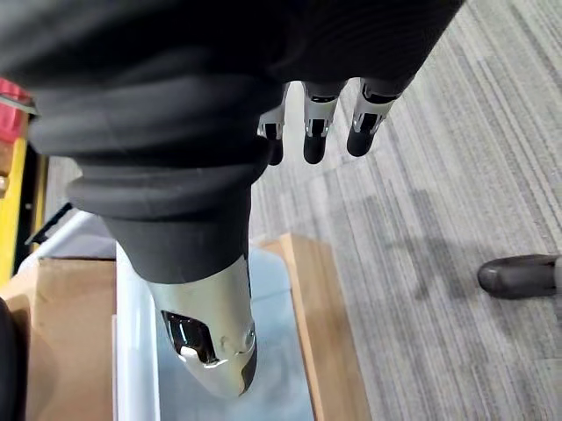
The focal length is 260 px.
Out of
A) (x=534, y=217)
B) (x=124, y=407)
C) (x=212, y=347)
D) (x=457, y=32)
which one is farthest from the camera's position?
(x=457, y=32)

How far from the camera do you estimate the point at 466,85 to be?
0.545 m

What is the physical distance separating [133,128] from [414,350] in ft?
2.059

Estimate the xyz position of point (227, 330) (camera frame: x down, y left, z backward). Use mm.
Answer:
(34, 14, -82)

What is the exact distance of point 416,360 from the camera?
522 millimetres

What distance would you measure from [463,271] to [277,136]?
0.526 metres

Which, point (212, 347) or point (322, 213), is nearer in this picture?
point (212, 347)

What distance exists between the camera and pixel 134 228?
0.198 feet

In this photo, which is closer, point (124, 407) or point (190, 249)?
point (190, 249)

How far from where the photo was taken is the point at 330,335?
527 mm

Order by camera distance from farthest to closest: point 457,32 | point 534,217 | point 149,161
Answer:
point 457,32 > point 534,217 > point 149,161

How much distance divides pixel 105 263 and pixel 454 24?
78.6 cm

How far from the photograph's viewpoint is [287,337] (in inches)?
17.07

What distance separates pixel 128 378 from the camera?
195 millimetres

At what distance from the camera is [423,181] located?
1.835 feet

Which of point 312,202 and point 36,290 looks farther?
point 312,202

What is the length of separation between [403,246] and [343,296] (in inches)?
6.84

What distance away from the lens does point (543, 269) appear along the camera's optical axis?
421mm

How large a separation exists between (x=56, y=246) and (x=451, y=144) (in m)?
0.678

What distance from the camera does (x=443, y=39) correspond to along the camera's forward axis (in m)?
0.584

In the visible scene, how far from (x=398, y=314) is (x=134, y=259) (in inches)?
23.32

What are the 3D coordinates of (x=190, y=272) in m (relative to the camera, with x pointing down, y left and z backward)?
(0.013, 0.021, -0.068)

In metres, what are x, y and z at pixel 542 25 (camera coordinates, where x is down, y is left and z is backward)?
(-0.375, -0.513, -0.492)
